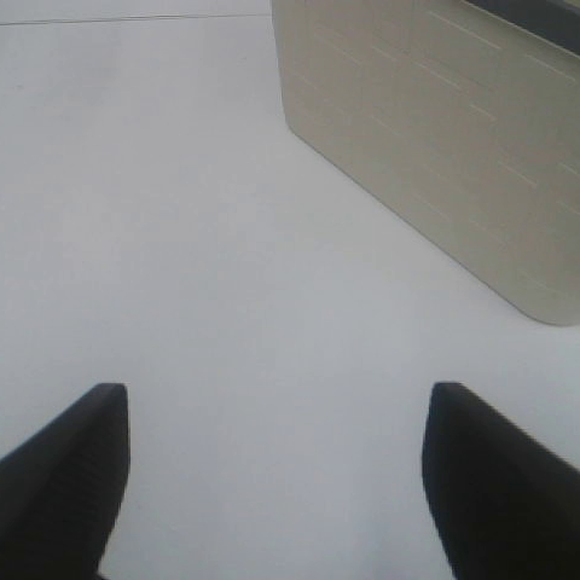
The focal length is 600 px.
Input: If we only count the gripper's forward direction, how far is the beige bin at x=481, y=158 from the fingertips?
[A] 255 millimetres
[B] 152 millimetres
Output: [A] 255 millimetres
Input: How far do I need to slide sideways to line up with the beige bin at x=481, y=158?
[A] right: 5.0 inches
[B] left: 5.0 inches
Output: [A] right: 5.0 inches
